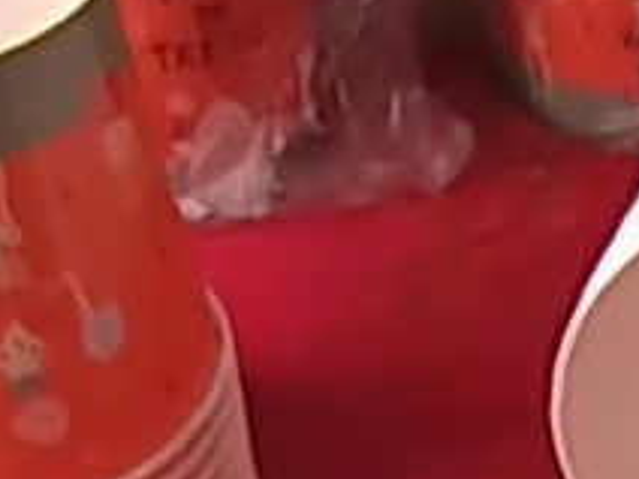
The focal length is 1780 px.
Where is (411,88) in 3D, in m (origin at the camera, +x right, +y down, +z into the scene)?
(0.040, -0.065, 0.776)

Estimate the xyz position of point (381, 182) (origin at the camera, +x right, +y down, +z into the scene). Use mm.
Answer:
(27, -25, 770)

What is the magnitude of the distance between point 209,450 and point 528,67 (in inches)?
13.05

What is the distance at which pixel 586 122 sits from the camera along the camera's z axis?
79.8cm

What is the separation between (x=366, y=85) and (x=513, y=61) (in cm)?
9.7

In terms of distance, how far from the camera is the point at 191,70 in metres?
0.729

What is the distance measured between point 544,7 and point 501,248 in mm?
115

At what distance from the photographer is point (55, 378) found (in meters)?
0.499

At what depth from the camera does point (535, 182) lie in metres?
0.770

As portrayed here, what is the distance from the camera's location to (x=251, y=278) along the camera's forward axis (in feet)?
2.438

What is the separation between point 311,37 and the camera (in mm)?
744

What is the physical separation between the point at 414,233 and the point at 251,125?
0.083 m

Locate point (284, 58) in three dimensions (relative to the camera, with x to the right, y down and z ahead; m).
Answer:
(-0.014, -0.075, 0.743)

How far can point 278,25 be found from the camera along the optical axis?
0.739 m

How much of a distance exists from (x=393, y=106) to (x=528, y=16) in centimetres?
8.3

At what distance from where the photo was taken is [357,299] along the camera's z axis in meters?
0.722

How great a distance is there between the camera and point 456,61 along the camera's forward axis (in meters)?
0.827
